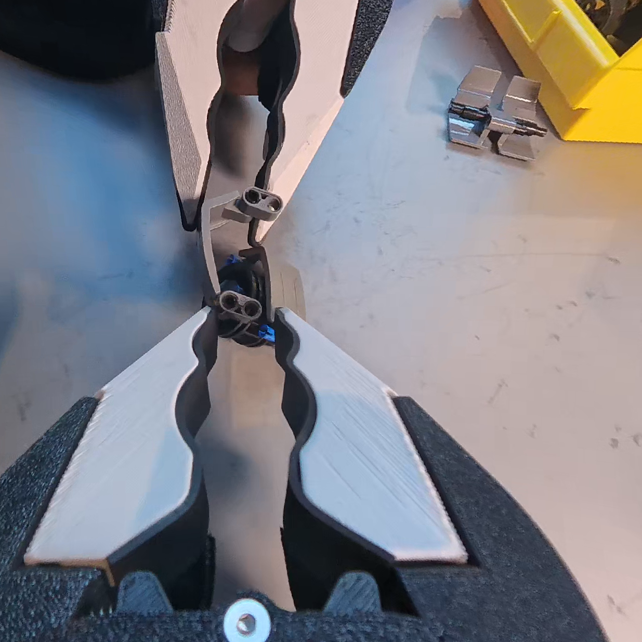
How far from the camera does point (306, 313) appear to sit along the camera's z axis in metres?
0.203

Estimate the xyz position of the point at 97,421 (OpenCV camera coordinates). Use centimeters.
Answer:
(-4.7, 2.1, 7.9)

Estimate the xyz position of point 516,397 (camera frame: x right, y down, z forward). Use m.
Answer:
(0.087, 0.037, 0.210)

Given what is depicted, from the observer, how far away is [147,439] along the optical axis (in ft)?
0.253

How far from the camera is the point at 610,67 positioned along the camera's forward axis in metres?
0.276

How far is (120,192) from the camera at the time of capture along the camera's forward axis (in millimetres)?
211

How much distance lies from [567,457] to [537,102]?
0.265 m

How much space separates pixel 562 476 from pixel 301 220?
0.559 feet

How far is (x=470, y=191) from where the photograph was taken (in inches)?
10.99

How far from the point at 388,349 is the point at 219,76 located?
0.433 ft

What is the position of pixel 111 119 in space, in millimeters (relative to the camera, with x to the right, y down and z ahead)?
(-123, -116, 236)

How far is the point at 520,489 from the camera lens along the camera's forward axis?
0.186m

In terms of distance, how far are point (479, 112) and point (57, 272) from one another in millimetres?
272

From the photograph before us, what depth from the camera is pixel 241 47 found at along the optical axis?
207mm

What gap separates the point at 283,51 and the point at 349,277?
101 mm

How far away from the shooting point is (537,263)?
0.260 meters

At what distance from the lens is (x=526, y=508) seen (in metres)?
0.183
